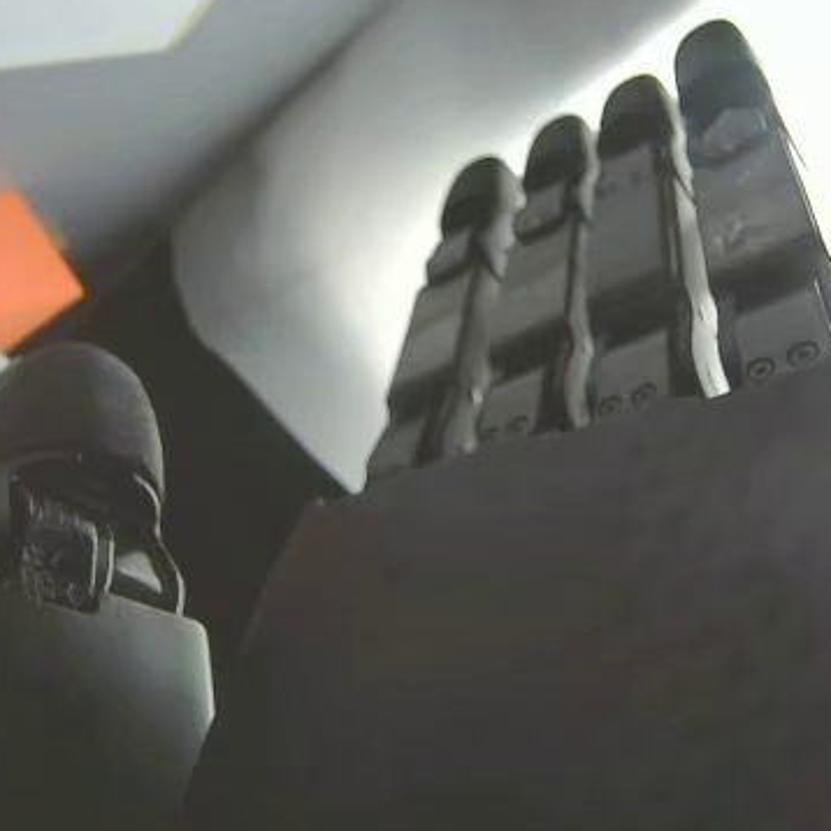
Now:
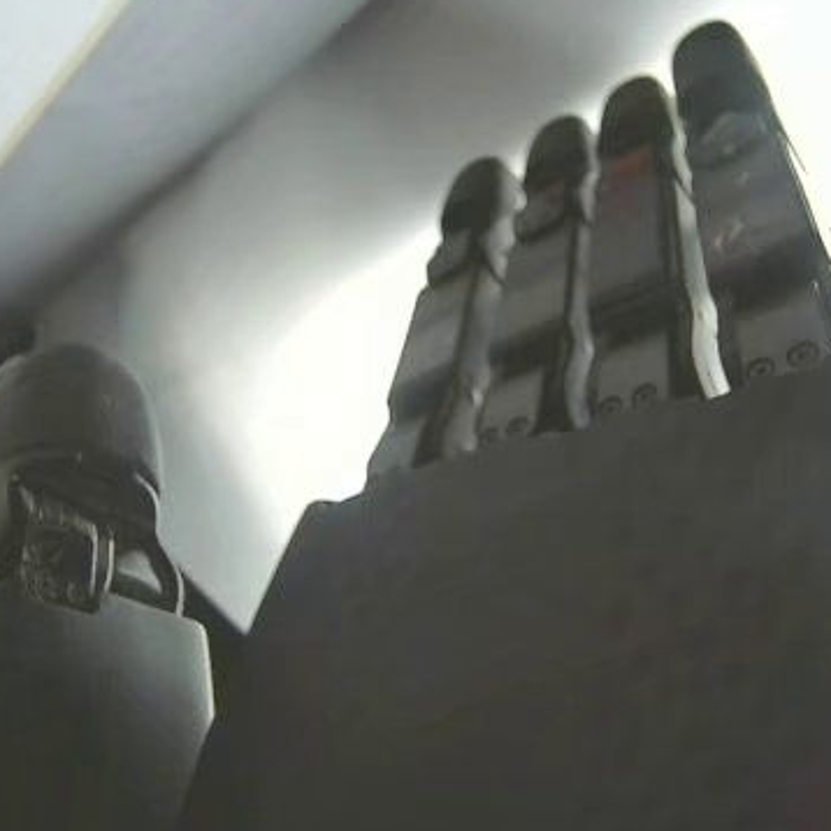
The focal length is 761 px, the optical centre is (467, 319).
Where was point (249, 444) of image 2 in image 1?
[381, 333]
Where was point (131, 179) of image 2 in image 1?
[278, 68]
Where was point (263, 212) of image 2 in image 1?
[397, 102]
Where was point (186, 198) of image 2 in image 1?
[321, 94]
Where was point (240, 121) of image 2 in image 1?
[376, 11]
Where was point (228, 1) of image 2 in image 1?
out of view
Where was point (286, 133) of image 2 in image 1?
[422, 20]
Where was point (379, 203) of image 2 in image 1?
[513, 85]
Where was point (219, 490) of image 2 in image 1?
[351, 380]
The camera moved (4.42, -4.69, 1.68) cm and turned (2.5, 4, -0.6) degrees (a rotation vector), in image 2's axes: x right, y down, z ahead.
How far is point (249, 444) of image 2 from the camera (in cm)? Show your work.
Same point in image 1: (381, 333)
Lens distortion: small
Corrected for the turn = (381, 333) rotated by (-2.5, -4, 0.6) degrees = (326, 365)
Shift in y = 365 - 444 = -79 px
Pixels from centre = 365 - 319 = 46 px
Depth = (focal length · move down - pixels from centre · move ahead) / shift = (761 · (-4.69) - 46 · 1.68) / (-79) = (-3569.09 - 77.28) / (-79) = -3646.37 / (-79) = 46.2 cm
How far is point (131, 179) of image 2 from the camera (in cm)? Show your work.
Same point in image 1: (278, 68)
Lens distortion: small
Corrected for the turn = (278, 68) rotated by (-2.5, -4, 0.6) degrees = (226, 98)
Shift in x = 226 - 131 = 95 px
Pixels from centre = 226 - 467 = -241 px
Depth = (focal length · move right - pixels from centre · move ahead) / shift = (761 · 4.42 - (-241) · 1.68) / 95 = (3363.62 - (-404.88)) / 95 = 3768.5 / 95 = 39.7 cm
